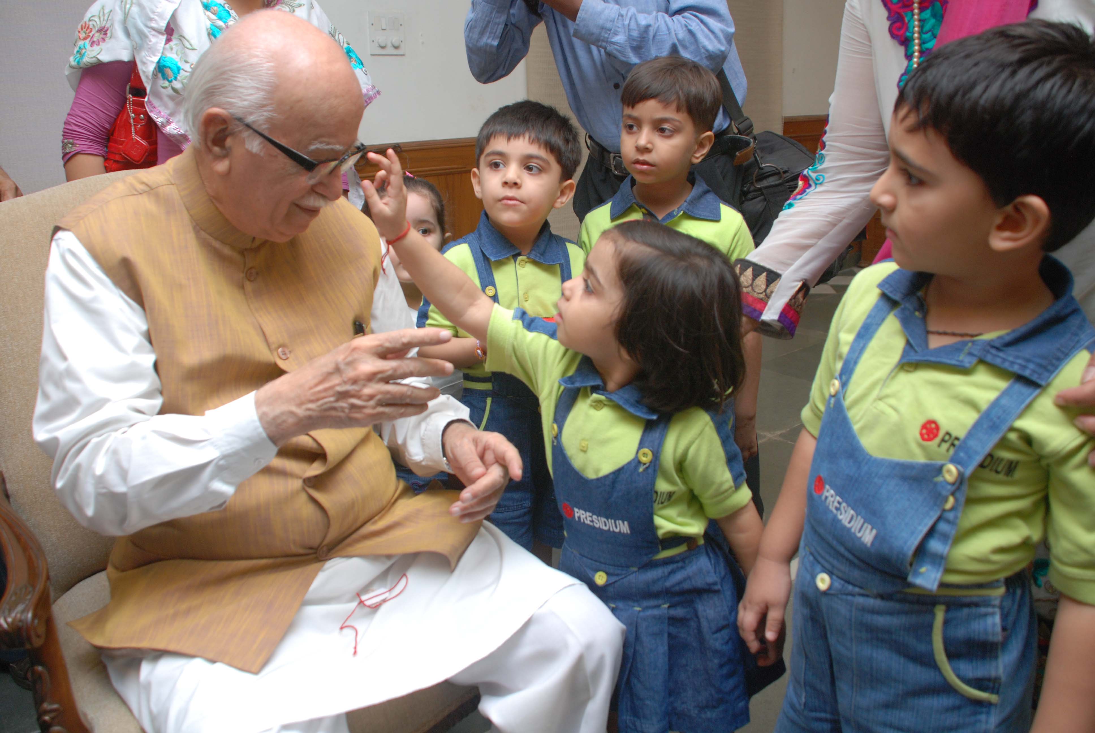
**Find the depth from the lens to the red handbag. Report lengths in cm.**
163.0cm.

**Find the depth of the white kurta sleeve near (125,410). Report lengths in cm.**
101.3cm.

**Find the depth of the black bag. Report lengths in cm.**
165.0cm.

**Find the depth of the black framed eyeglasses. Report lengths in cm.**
106.5cm.

